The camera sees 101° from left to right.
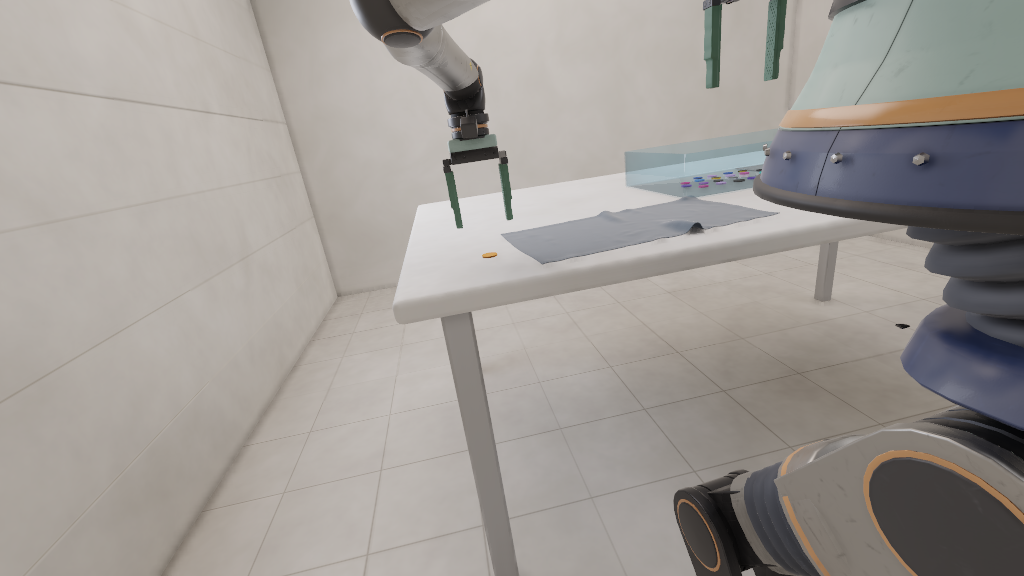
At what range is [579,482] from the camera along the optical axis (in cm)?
119.7

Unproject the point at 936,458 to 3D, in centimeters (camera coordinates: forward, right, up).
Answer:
(25.7, 25.9, -10.4)

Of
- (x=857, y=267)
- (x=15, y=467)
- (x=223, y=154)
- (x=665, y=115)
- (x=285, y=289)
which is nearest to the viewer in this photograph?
(x=15, y=467)

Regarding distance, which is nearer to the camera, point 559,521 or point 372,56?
point 559,521

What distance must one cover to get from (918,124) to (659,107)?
3208 mm

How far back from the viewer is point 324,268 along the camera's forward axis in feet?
9.588

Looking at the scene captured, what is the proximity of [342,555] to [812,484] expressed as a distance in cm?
112.5

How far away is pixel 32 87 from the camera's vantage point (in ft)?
3.246

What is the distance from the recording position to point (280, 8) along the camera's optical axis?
2502 millimetres

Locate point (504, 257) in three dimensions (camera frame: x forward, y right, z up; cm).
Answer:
(76.7, -1.4, 5.6)

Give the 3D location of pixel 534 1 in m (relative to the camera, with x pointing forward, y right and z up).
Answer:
(2.721, 0.145, 1.852)

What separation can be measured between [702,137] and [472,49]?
1.814 metres

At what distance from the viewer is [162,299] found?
1.287 meters

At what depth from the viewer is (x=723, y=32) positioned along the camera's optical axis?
117.59 inches

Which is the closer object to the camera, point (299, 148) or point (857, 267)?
point (857, 267)

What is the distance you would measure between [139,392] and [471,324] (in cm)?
105.7

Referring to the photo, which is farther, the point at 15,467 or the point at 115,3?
the point at 115,3

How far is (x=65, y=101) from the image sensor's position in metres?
1.073

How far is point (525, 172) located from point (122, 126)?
2225 mm

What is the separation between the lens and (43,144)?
38.98 inches

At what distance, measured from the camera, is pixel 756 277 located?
2.407 meters

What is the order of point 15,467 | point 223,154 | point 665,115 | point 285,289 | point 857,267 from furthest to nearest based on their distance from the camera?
point 665,115 > point 857,267 > point 285,289 > point 223,154 > point 15,467

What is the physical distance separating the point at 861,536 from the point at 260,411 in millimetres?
1946
